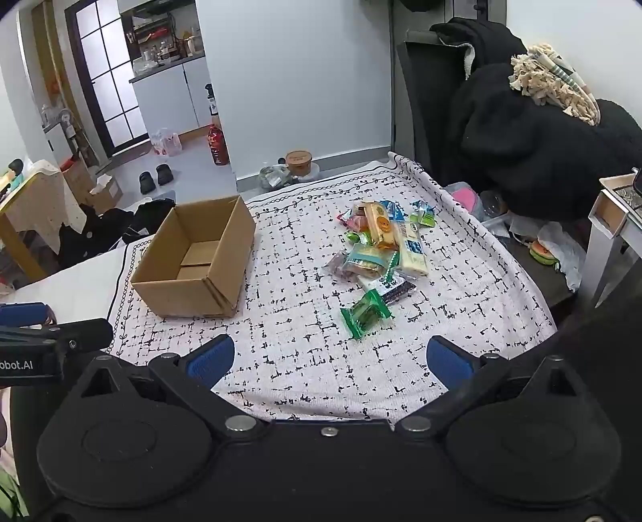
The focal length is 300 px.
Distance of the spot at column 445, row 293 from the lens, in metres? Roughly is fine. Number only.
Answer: 0.44
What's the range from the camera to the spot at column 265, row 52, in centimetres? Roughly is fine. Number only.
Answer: 114
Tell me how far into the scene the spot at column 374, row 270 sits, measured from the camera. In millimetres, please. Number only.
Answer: 463
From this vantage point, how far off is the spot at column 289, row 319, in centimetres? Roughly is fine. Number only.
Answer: 46
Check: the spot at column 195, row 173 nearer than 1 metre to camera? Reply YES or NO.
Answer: NO.
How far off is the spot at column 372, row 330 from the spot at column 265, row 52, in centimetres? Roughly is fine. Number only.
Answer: 136
